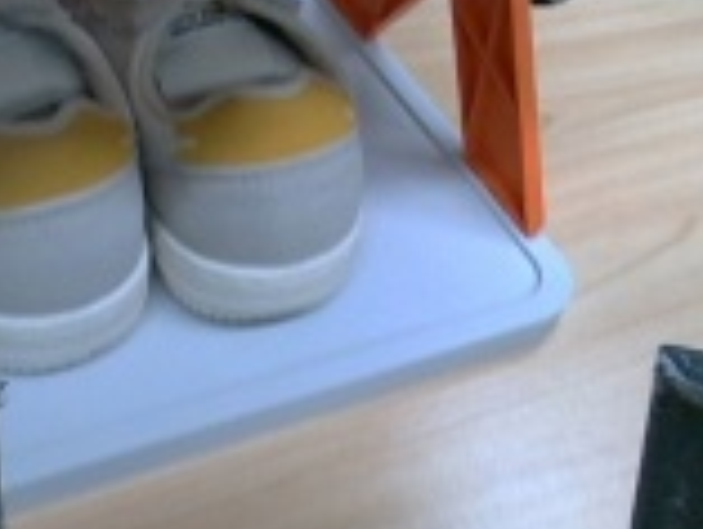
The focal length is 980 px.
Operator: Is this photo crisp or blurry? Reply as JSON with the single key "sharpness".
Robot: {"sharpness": "blurry"}
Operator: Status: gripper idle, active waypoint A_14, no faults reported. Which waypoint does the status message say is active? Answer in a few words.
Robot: Waypoint A_14
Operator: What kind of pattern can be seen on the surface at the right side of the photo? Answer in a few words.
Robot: Light wood grain
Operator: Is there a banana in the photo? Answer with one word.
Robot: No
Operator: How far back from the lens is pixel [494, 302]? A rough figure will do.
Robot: 30cm
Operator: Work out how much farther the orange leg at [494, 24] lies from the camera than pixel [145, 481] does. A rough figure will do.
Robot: 6cm
